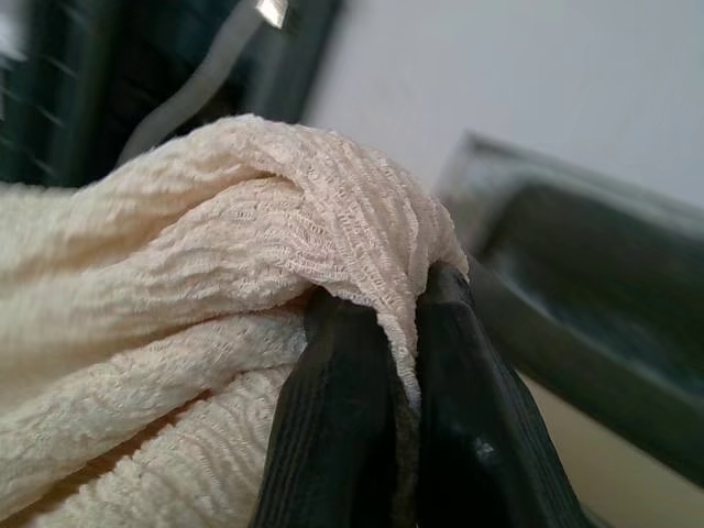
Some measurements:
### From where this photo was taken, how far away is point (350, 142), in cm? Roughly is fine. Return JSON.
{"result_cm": 8}

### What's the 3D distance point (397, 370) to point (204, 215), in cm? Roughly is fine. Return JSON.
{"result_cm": 5}

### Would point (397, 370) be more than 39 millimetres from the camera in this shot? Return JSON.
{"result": true}

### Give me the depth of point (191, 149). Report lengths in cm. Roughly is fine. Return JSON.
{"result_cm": 9}

